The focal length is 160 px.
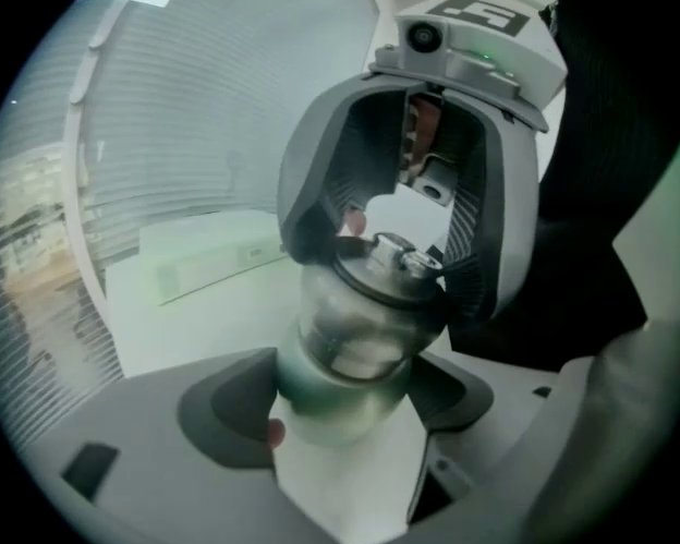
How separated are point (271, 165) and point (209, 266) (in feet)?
1.588

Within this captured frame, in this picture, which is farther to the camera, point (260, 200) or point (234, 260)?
point (260, 200)

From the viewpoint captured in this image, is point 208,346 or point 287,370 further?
point 208,346

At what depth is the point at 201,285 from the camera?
196mm

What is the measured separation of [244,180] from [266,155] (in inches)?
4.80

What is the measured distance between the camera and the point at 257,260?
272mm

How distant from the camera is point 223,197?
15.79 inches

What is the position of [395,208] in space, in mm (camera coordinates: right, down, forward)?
(303, -349, 845)

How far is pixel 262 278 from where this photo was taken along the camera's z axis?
0.838 ft

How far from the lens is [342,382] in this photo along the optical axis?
0.179ft

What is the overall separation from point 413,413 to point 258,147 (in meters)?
0.695

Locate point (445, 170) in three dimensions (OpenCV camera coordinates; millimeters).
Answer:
(75, -72, 94)

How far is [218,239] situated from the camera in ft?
0.720

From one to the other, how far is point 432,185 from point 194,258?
278mm

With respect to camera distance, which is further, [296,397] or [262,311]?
[262,311]

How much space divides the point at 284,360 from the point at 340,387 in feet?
0.091

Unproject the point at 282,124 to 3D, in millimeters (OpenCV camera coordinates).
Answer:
(-205, -524, 449)

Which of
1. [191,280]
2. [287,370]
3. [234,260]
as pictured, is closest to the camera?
[287,370]

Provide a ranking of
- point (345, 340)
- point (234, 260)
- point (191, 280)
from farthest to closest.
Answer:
1. point (234, 260)
2. point (191, 280)
3. point (345, 340)

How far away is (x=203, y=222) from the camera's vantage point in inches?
10.63

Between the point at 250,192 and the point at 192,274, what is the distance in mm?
411

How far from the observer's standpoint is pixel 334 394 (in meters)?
0.055

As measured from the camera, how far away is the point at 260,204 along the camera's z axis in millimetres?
533
